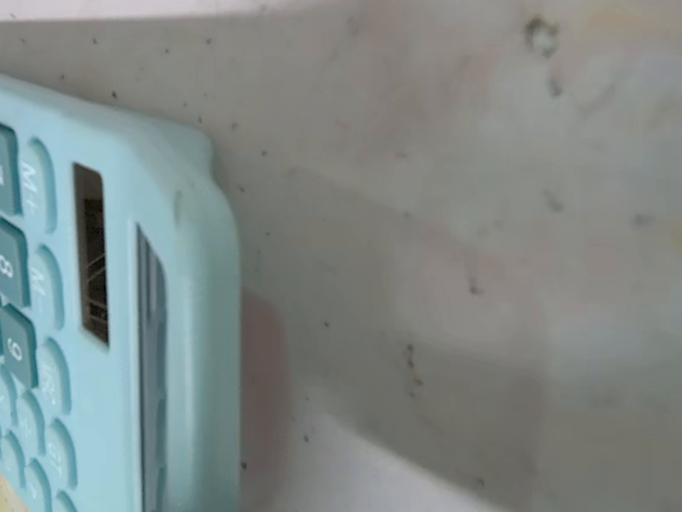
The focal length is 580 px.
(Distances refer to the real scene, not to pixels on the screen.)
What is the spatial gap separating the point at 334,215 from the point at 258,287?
2.4cm

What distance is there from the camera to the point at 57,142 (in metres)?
0.096

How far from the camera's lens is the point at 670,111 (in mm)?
82

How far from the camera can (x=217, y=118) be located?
110 mm

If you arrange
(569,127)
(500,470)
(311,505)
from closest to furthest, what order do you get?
(569,127) < (500,470) < (311,505)

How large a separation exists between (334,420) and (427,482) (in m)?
0.019

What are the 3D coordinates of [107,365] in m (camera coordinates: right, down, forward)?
(-0.044, 0.019, 0.103)

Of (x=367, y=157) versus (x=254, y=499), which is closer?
(x=367, y=157)

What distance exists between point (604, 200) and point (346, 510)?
77 millimetres

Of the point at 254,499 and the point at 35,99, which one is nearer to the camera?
the point at 35,99

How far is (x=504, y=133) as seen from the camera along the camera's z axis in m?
0.090

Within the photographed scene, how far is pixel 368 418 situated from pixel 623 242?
0.172ft

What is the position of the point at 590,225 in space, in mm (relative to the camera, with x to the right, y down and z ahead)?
(32, -4, 90)

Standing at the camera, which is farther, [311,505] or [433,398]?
[311,505]

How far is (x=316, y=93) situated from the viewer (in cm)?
10.0

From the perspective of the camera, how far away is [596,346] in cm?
9.5

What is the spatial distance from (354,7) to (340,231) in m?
0.035

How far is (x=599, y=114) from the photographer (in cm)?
8.5

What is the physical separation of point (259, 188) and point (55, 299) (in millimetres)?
47

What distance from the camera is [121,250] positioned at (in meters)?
0.091

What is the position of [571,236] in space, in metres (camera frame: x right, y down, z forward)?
(0.030, -0.003, 0.091)

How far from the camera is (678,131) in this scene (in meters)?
0.082

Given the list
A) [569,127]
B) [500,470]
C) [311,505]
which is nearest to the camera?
[569,127]
